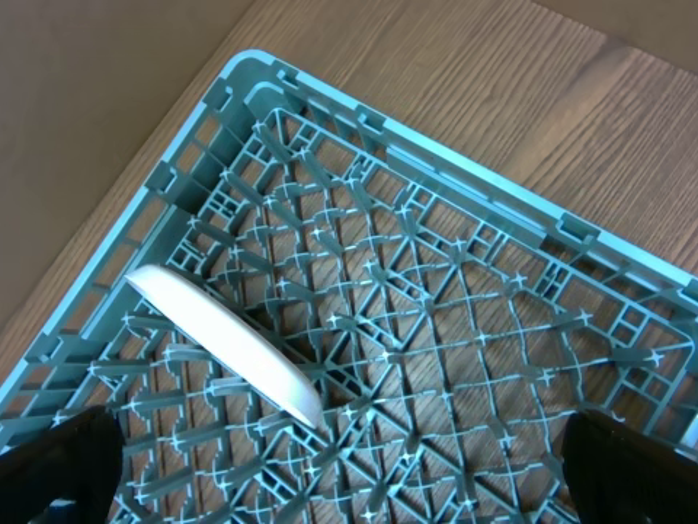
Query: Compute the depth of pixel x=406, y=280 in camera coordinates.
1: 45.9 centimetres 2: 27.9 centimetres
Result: 1
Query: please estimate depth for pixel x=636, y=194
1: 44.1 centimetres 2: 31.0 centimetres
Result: 1
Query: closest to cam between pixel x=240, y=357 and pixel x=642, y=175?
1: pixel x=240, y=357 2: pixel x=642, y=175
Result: 1
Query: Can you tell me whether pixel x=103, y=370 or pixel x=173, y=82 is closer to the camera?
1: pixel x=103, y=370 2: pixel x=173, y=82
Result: 1
